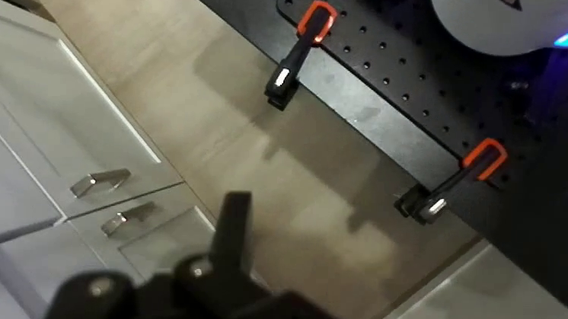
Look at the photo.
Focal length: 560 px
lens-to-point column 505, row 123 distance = 56.0 cm
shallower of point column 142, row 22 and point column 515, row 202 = point column 515, row 202
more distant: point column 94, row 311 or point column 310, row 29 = point column 310, row 29
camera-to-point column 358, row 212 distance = 136.0 cm
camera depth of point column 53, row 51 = 114.8 cm
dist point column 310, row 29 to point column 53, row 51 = 77.8 cm
